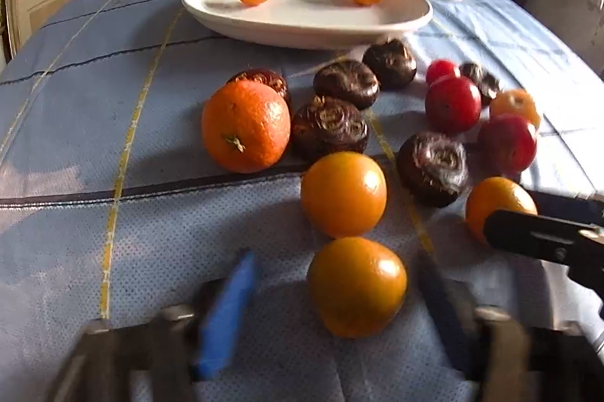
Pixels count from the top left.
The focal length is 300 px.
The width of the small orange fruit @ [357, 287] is 34 millimetres.
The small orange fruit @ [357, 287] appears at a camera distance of 92 millimetres.
